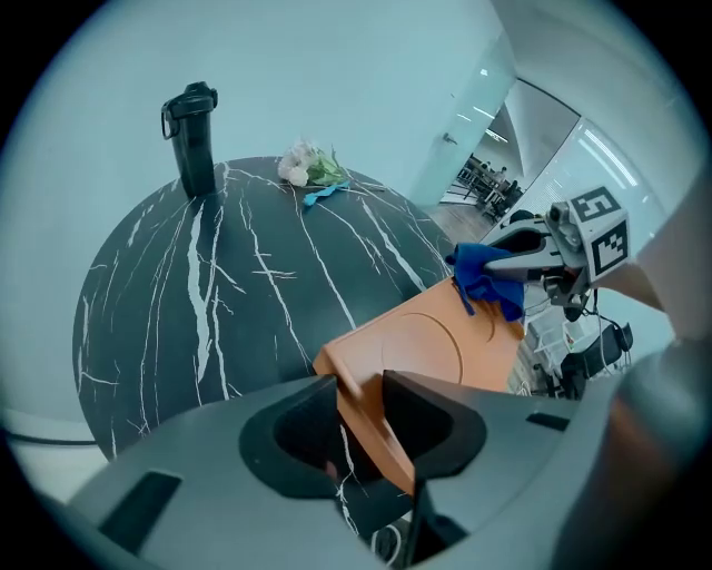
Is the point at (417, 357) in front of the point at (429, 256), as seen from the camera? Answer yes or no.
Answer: yes
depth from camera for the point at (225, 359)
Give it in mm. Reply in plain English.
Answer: Roughly 136 mm from the viewpoint.
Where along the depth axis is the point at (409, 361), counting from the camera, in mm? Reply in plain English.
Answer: It's 119 mm away.
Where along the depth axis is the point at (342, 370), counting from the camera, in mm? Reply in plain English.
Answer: The depth is 103 mm.
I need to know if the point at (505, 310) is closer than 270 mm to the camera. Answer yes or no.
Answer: yes
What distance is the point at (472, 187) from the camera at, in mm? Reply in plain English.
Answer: The point at (472, 187) sits about 3475 mm away.
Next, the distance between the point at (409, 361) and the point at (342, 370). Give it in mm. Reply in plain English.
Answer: It's about 53 mm.
